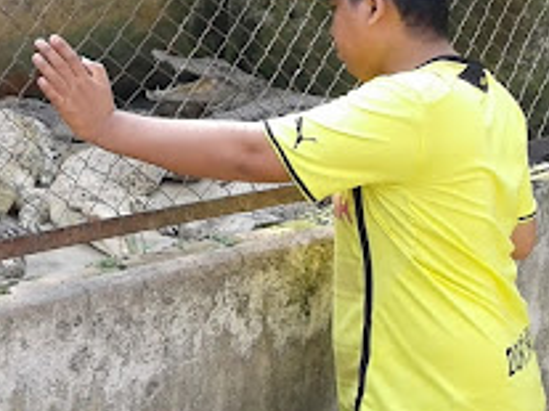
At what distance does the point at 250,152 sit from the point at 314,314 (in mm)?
978

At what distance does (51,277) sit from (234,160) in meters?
0.65

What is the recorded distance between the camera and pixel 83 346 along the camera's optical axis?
3046 mm

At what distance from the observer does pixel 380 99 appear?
2625mm

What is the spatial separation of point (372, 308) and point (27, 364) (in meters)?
0.68

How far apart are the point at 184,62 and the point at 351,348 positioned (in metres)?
5.18

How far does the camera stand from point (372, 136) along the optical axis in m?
2.60

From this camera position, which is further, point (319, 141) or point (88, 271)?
point (88, 271)

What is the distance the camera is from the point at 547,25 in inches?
304

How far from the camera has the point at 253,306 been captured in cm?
337

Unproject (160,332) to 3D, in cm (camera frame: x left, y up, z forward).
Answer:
(24, -27, 319)

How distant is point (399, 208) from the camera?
9.03 ft

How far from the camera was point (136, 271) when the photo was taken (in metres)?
3.16

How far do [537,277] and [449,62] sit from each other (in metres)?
1.37

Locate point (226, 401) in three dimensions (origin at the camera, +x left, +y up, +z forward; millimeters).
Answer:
(107, -433, 3370)

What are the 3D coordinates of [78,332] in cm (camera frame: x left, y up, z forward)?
(39, -26, 303)

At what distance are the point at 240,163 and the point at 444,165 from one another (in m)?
0.36

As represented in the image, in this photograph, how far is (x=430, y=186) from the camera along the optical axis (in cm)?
273

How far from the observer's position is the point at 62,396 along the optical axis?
3033mm
